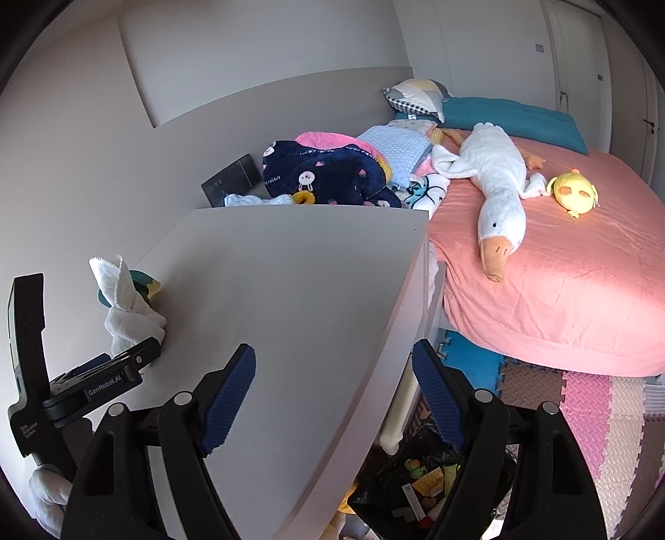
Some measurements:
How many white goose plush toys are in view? There is one white goose plush toy.
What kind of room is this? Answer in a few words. A bedroom
What depth would a depth sensor at the camera report for the white goose plush seen at (494, 183)? (in millimeters) The white goose plush seen at (494, 183) sits about 626 millimetres away.
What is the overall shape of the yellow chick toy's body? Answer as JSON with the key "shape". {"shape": "round"}
From where the camera stands, is point (537, 389) or the black trash bag seen at (419, 486) closer? The black trash bag seen at (419, 486), by the look of it.
So how far is the white goose plush seen at (494, 183) from the black trash bag seen at (419, 486)? (in millimeters) roughly 947 millimetres
